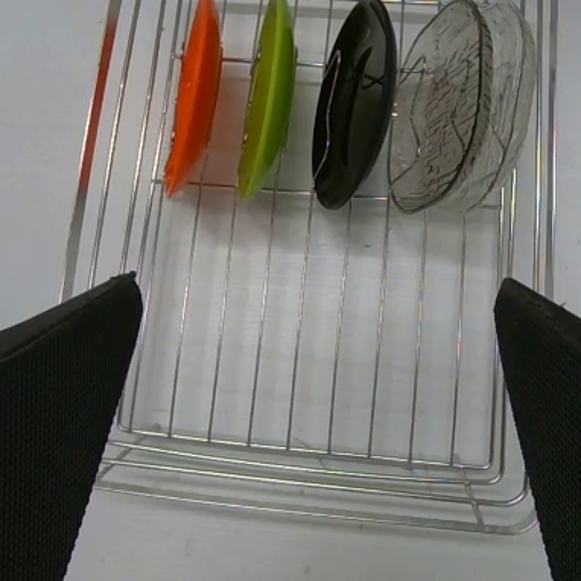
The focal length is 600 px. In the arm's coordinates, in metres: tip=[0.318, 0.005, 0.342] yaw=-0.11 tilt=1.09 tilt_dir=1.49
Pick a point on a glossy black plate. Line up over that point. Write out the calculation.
Glossy black plate: pixel (352, 104)
Where the gripper would land: (357, 329)
Offset right in the image ≈ -0.001 m
Offset up in the image ≈ 0.149 m
Image right, in the arm's axes = (cos(yaw), sin(yaw)) = (cos(-0.11), sin(-0.11)) = (0.994, -0.110)
Image up, in the arm's axes = (-sin(yaw), cos(yaw)) = (0.110, 0.994)
Move = offset right × image right + offset up × image up = -0.001 × (0.994, -0.110) + 0.149 × (0.110, 0.994) = (0.015, 0.148) m
Goal = tip + move = (0.318, 0.005) + (0.015, 0.148) = (0.333, 0.153) m
Length of the move = √(0.015² + 0.148²) = 0.149 m
Lined up already (within 0.02 m)? 0.149 ≥ 0.02, so no
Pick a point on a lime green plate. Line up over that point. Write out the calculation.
Lime green plate: pixel (265, 92)
Where the gripper would land: (357, 329)
Offset right in the image ≈ -0.053 m
Offset up in the image ≈ 0.140 m
Image right, in the arm's axes = (cos(yaw), sin(yaw)) = (cos(-0.11), sin(-0.11)) = (0.994, -0.110)
Image up, in the arm's axes = (-sin(yaw), cos(yaw)) = (0.110, 0.994)
Move = offset right × image right + offset up × image up = -0.053 × (0.994, -0.110) + 0.140 × (0.110, 0.994) = (-0.037, 0.145) m
Goal = tip + move = (0.318, 0.005) + (-0.037, 0.145) = (0.281, 0.150) m
Length of the move = √((-0.037)² + 0.145²) = 0.150 m
Lined up already (within 0.02 m)? 0.150 ≥ 0.02, so no
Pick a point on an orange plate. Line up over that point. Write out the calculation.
Orange plate: pixel (192, 95)
Where the gripper would land: (357, 329)
Offset right in the image ≈ -0.101 m
Offset up in the image ≈ 0.141 m
Image right, in the arm's axes = (cos(yaw), sin(yaw)) = (cos(-0.11), sin(-0.11)) = (0.994, -0.110)
Image up, in the arm's axes = (-sin(yaw), cos(yaw)) = (0.110, 0.994)
Move = offset right × image right + offset up × image up = -0.101 × (0.994, -0.110) + 0.141 × (0.110, 0.994) = (-0.085, 0.151) m
Goal = tip + move = (0.318, 0.005) + (-0.085, 0.151) = (0.233, 0.156) m
Length of the move = √((-0.085)² + 0.151²) = 0.173 m
Lined up already (within 0.02 m)? 0.173 ≥ 0.02, so no
